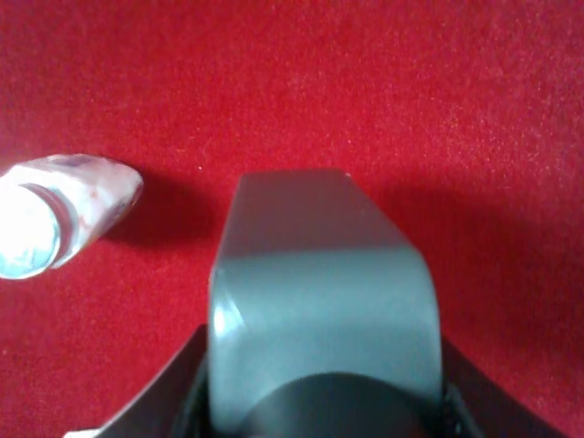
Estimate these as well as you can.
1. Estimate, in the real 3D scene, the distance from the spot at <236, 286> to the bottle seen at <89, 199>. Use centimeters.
about 13.4 cm
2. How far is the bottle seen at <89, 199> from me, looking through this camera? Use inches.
about 8.0 in
